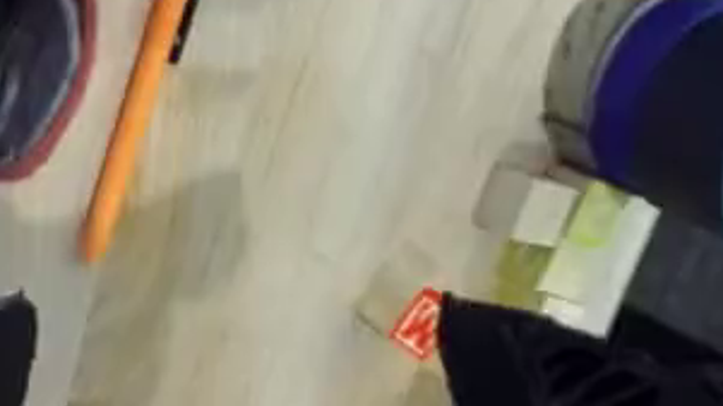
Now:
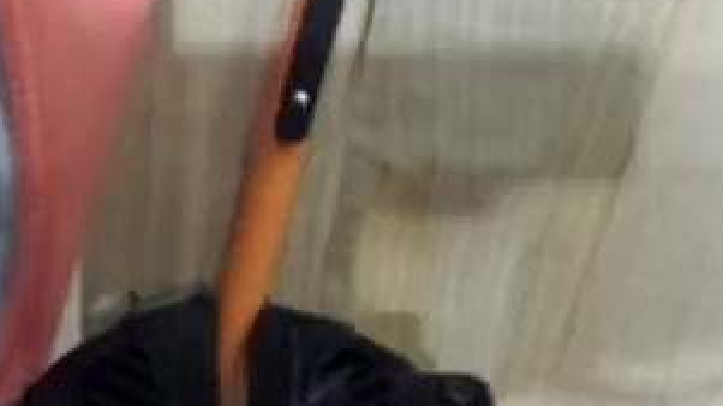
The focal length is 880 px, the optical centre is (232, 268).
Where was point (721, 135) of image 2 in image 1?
[352, 58]
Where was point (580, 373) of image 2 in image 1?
[273, 193]
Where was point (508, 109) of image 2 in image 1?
[246, 32]
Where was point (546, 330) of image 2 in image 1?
[257, 166]
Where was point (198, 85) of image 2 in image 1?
out of view
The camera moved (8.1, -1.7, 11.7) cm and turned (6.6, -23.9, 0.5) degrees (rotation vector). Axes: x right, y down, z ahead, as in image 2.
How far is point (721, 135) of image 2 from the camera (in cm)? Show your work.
In image 1: (352, 58)
Lens distortion: small
Corrected for the turn = (352, 58) rotated by (-6.6, 23.9, -0.5) degrees = (765, 136)
Shift in x = 765 − 721 = 44 px
Pixels from centre = 765 − 232 = 533 px
Depth = (focal length × move right − pixels from centre × move ahead) ÷ shift = (880 × 8.1 − 533 × 11.7) ÷ 44 = (7128 − 6236.1) ÷ 44 = 891.9 ÷ 44 = 20.3 cm
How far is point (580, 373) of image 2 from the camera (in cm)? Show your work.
In image 1: (273, 193)
Lens distortion: small
Corrected for the turn = (273, 193) rotated by (-6.6, 23.9, -0.5) degrees = (671, 291)
Shift in x = 671 − 580 = 91 px
Pixels from centre = 671 − 232 = 439 px
Depth = (focal length × move right − pixels from centre × move ahead) ÷ shift = (880 × 8.1 − 439 × 11.7) ÷ 91 = (7128 − 5136.3) ÷ 91 = 1991.7 ÷ 91 = 21.9 cm
